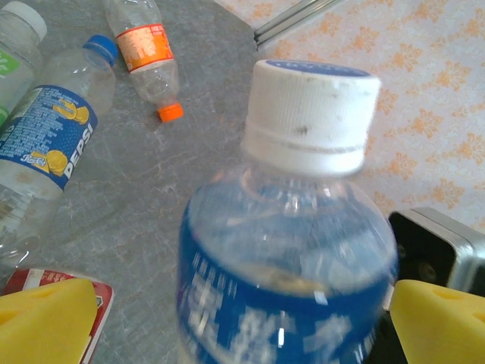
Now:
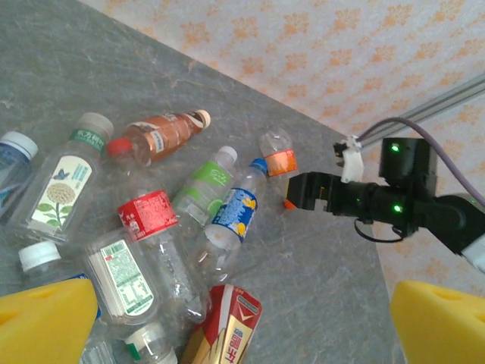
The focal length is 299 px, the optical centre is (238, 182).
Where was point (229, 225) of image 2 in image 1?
[23, 157]
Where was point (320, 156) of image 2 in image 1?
[212, 47]
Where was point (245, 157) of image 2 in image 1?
[77, 36]
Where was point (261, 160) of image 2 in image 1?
[105, 39]
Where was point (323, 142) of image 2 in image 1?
[217, 27]
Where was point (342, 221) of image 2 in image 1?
[244, 132]
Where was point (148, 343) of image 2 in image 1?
out of view
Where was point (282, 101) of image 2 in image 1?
out of view
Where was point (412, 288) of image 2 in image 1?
on the gripper
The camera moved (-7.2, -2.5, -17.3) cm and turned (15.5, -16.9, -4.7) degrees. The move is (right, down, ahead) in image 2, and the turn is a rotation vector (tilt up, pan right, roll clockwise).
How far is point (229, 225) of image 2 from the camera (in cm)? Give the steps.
Same point in image 1: (23, 157)
Lens distortion: small
Without the rotation = (23, 157) rotated by (-15.5, 16.9, 4.7) degrees = (135, 225)
Shift in x = 135 - 229 = -94 px
Pixels from centre = 135 - 238 = -103 px
Depth = (focal length * move right - pixels from centre * move ahead) / shift = (299 * (-7.2) - (-103) * (-17.3)) / (-94) = (-2152.8 - 1781.9) / (-94) = -3934.7 / (-94) = 41.9 cm
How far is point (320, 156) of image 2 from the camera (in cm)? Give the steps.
Same point in image 1: (212, 47)
Lens distortion: small
Without the rotation = (212, 47) rotated by (-15.5, 16.9, 4.7) degrees = (308, 136)
Shift in y = 136 - 156 = -20 px
Pixels from centre = 136 - 182 = -46 px
Depth = (focal length * move down - pixels from centre * move ahead) / shift = (299 * (-2.5) - (-46) * (-17.3)) / (-20) = (-747.5 - 795.8) / (-20) = -1543.3 / (-20) = 77.2 cm
